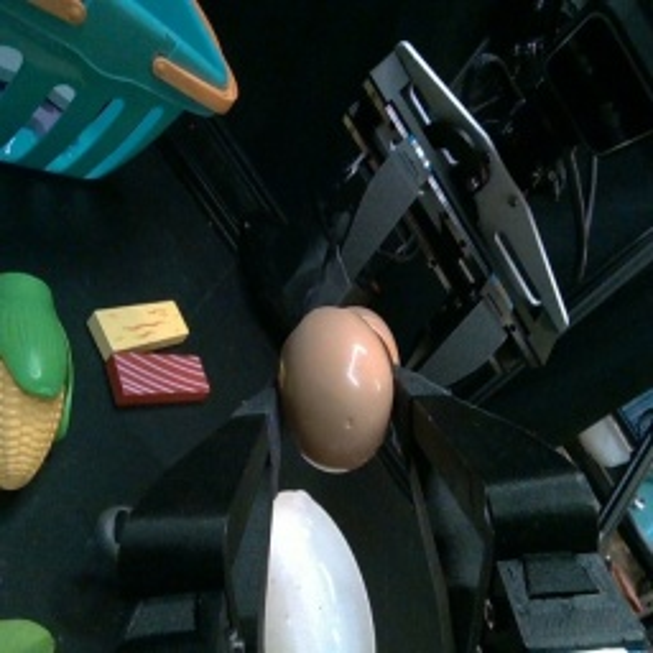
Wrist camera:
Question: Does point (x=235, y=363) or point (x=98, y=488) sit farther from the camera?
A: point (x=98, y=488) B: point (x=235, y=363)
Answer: B: point (x=235, y=363)

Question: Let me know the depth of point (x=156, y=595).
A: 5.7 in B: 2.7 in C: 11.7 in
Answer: B: 2.7 in

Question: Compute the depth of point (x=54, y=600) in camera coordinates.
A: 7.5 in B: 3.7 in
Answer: A: 7.5 in

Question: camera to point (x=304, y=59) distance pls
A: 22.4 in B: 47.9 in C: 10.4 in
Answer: A: 22.4 in

